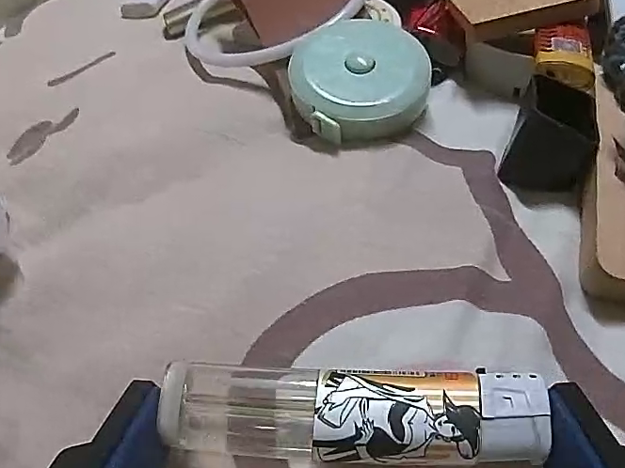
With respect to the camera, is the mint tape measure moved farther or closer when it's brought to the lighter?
closer
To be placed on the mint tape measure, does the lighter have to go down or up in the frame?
up
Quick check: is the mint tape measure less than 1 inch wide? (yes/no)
no
